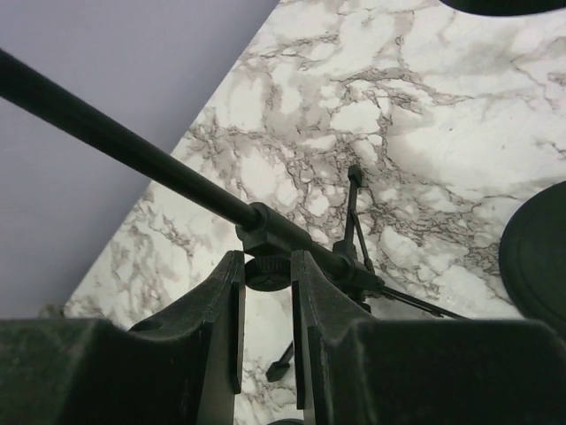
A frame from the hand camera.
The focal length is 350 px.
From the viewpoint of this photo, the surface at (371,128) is 13.2 inches away.
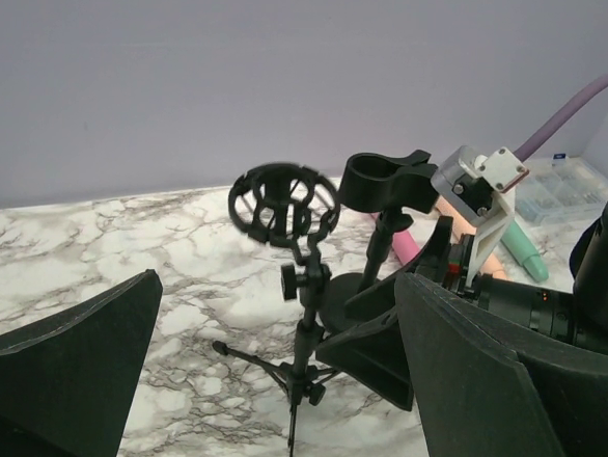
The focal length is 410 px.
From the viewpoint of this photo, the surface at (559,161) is 32.0 inches away.
